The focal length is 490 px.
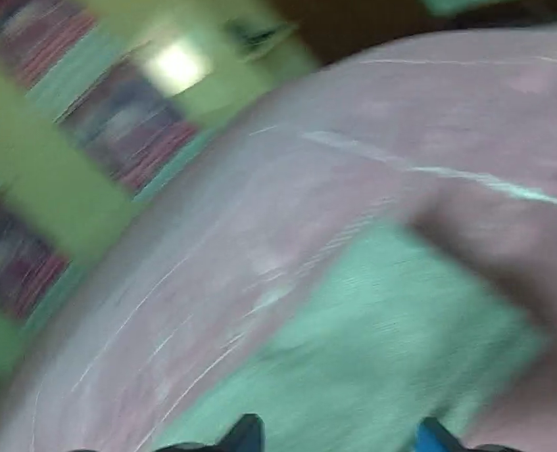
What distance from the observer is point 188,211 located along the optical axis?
863 millimetres

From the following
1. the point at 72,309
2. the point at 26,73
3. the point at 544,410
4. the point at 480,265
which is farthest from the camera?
the point at 26,73

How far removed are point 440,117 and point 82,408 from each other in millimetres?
523

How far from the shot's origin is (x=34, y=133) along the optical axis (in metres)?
1.885

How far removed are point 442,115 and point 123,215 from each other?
184.4cm

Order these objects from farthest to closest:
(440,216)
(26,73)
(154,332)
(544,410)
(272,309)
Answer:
(26,73) > (154,332) > (272,309) > (440,216) > (544,410)

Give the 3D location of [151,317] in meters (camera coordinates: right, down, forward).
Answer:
(-0.159, 0.109, 0.584)

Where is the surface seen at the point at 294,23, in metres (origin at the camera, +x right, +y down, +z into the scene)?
(0.060, -1.214, 2.726)

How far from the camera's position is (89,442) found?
46.3cm

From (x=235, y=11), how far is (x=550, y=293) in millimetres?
2726

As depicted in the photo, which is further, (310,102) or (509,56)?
(310,102)

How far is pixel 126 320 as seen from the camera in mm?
659

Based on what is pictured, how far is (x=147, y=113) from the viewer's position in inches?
79.69

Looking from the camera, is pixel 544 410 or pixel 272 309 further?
pixel 272 309

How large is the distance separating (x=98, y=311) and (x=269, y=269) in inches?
21.35

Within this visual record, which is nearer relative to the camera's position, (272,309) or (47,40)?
(272,309)

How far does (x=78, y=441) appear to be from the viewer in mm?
487

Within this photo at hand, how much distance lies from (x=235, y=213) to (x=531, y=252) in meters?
0.458

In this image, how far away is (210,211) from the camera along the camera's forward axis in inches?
29.60

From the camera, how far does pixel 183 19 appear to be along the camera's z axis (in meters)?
1.998

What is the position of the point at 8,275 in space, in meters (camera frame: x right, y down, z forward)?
(-1.219, 0.165, 1.940)

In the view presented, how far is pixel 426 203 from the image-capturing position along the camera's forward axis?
316 millimetres

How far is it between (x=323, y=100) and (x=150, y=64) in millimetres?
1495
